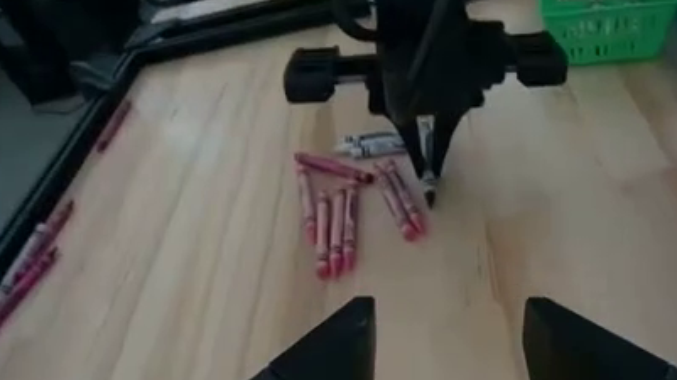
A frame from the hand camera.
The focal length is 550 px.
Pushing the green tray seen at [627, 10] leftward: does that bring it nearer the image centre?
yes

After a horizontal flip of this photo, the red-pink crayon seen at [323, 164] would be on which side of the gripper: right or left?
right

